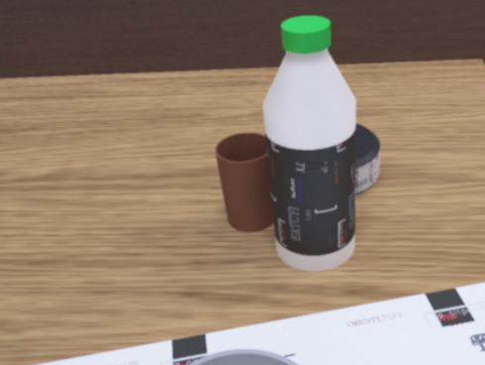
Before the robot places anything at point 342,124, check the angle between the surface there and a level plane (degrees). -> 90
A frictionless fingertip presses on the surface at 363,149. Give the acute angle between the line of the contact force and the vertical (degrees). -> 1
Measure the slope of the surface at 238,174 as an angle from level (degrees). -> 89
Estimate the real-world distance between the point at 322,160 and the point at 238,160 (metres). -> 0.122
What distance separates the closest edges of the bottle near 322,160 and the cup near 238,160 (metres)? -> 0.011
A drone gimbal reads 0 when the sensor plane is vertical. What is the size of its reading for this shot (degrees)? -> 34
